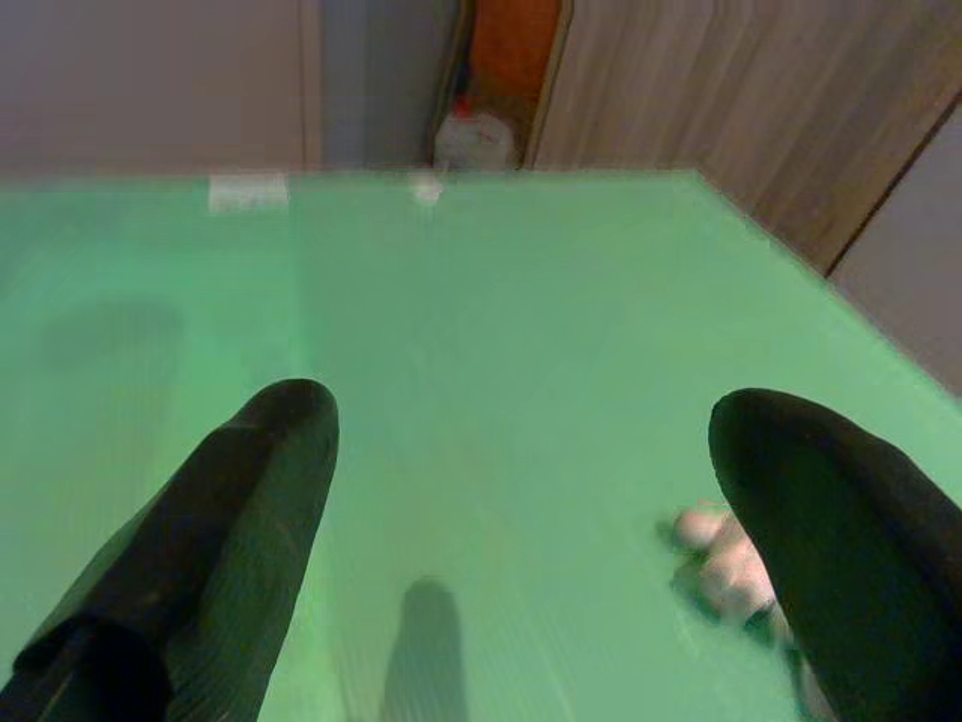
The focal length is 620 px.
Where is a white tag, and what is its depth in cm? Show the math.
Pixel: (245, 191)
Opposite edges: (209, 194), (285, 191)
Span in the image = √((285 − 209)² + (194 − 191)²) = 76 px
Actual span ≈ 4.3 cm
Distance from the camera = focal length × actual span / span in the image = 620 × 4.3 / 76 = 35.1 cm
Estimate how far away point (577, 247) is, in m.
0.381
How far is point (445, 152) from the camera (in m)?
1.043
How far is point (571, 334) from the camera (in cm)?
31.7
